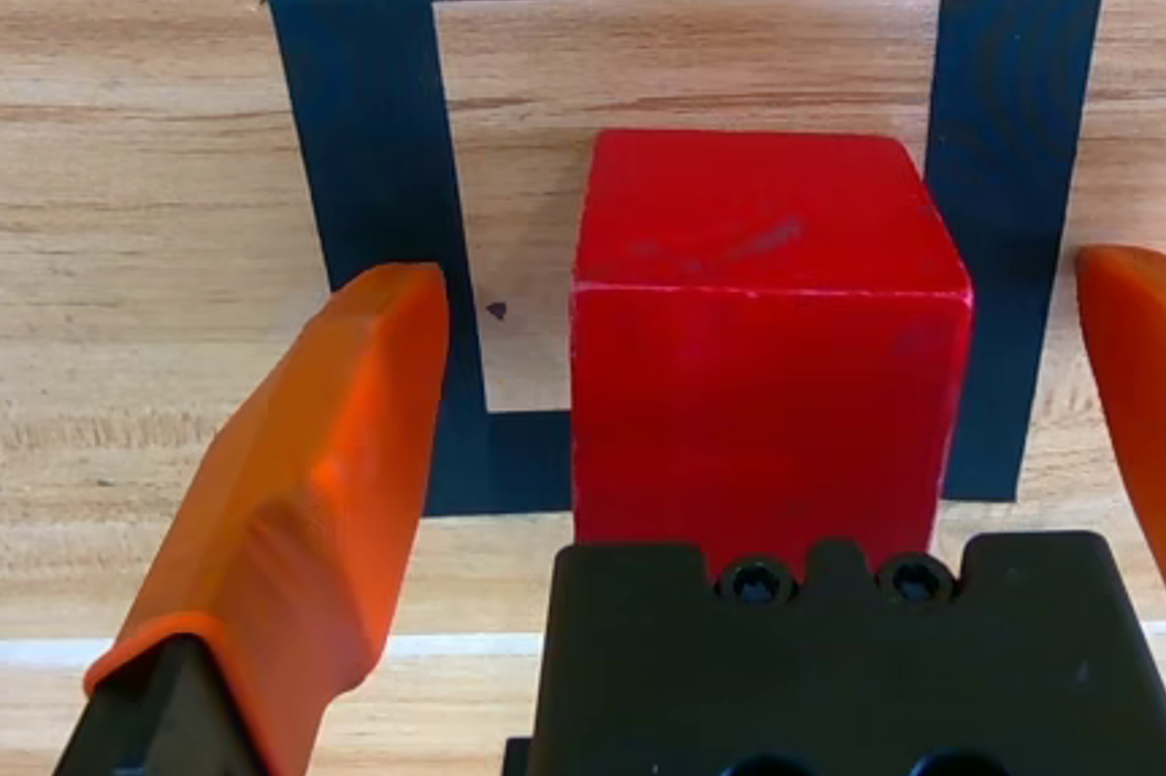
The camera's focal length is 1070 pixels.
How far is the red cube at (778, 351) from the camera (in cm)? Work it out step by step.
Real size: about 4.0 cm
Opposite edges: (572, 351), (967, 351)
Apparent size = 967 - 572 = 395 px
Distance from the camera = focal length * real size / apparent size = 1070 * 4.0 / 395 = 10.8 cm
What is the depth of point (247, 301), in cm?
15.0
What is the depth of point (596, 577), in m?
0.081
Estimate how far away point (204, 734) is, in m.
0.081
